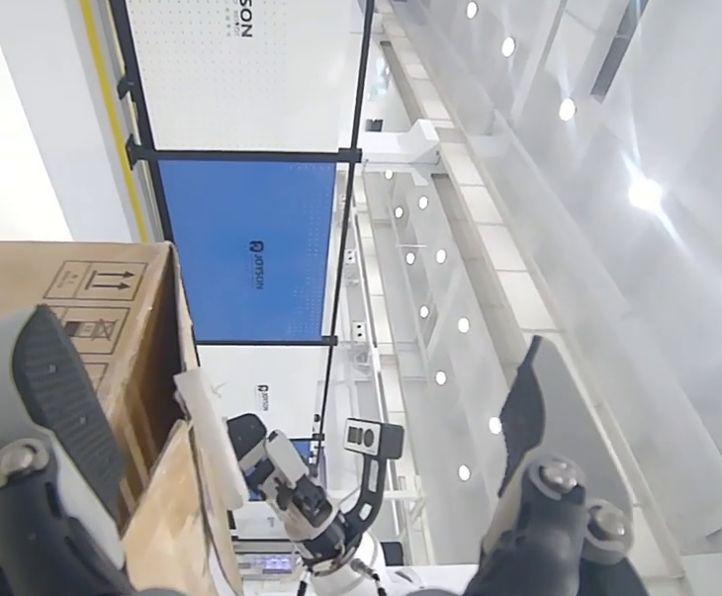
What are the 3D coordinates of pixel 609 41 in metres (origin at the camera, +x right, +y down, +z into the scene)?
(2.965, -3.087, 6.056)

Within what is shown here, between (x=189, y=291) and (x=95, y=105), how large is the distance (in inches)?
50.83

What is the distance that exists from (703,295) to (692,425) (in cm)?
141.2

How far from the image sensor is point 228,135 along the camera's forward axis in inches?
89.61

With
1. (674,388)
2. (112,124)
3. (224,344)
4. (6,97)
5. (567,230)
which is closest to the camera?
(6,97)

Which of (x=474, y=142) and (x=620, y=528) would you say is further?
(x=474, y=142)

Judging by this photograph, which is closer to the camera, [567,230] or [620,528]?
[620,528]

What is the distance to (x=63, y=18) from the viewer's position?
155.4cm

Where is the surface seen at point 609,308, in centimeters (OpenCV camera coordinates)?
(310.0, 14.6, 632.3)

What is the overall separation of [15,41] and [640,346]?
6.518 metres

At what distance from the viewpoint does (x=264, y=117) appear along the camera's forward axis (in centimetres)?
223.7

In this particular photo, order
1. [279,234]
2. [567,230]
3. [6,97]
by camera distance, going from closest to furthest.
[6,97] < [279,234] < [567,230]

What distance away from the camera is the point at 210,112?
218.1 cm

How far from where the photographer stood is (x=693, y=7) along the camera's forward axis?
5246mm

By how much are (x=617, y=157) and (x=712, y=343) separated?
96.93 inches

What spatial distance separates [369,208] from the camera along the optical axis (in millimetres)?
9251

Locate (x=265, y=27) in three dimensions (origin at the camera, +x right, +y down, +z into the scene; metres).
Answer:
(-0.400, -1.143, 1.982)

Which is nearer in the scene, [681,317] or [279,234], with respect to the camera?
[279,234]

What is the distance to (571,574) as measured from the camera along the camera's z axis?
2.80 inches

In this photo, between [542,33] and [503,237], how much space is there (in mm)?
2823

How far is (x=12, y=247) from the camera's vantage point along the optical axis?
0.835 ft

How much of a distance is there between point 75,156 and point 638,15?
645.9 cm

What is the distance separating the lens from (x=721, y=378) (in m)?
5.219
